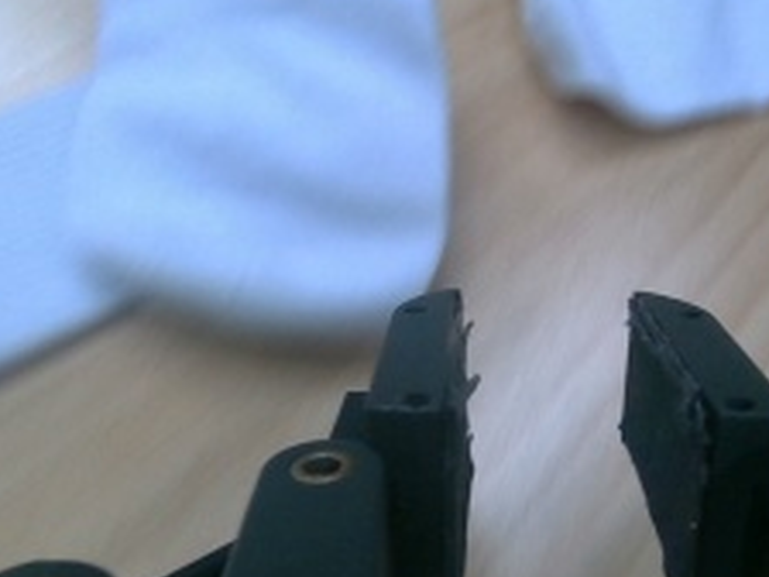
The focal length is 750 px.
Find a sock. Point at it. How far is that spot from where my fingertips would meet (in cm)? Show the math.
Where the fingertips would meet: at (564, 388), depth: about 11.2 cm
Sock: at (259, 194), depth: about 15.8 cm
Ahead = object depth - fingertip depth = 15.8 - 11.2 = 4.6 cm
Right of the fingertips: about -6.1 cm
Down from the fingertips: about -4.0 cm
Straight-line distance = sqrt(ahead^2 + right^2 + down^2) = sqrt(4.6^2 + (-6.1)^2 + (-4.0)^2) = 8.6 cm
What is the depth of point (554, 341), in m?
0.158
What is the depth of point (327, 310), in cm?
14.9
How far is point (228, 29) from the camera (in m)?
0.169
